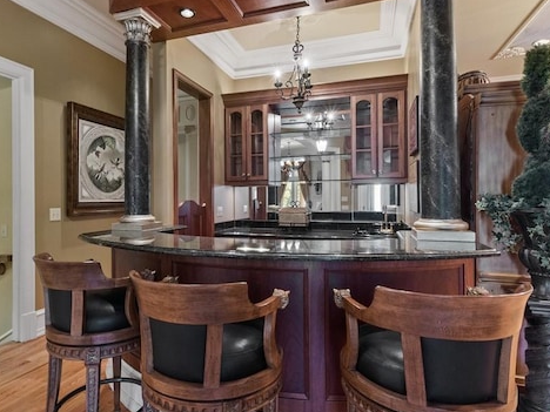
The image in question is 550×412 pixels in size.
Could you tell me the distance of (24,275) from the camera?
9.42 ft

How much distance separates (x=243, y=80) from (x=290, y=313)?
4112mm

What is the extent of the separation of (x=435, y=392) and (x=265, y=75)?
4.57m

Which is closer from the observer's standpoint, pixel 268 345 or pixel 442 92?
pixel 268 345

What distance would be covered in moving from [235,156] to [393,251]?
347 cm

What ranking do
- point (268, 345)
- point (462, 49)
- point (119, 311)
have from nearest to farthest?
point (268, 345), point (119, 311), point (462, 49)

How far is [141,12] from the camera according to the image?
2437 millimetres

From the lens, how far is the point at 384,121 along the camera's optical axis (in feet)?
14.1

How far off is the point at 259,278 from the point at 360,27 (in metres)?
3.61

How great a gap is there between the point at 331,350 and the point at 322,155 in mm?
3340

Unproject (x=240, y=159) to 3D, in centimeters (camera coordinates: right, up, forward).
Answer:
(-50, 66, 474)

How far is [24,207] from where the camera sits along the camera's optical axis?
112 inches

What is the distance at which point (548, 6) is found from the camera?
3.23 meters

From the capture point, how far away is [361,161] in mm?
4398

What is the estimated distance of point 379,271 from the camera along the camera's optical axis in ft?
5.51

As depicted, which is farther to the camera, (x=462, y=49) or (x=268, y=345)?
(x=462, y=49)

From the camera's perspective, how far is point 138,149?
101 inches

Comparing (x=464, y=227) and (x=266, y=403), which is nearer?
(x=266, y=403)

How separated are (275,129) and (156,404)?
406cm

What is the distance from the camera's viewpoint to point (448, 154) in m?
1.88

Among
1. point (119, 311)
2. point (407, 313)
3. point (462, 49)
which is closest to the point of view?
point (407, 313)

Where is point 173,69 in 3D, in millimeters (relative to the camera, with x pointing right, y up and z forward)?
(-1028, 1370, 3352)

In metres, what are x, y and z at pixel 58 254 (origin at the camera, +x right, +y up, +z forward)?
(-2.11, -0.47, 3.19)
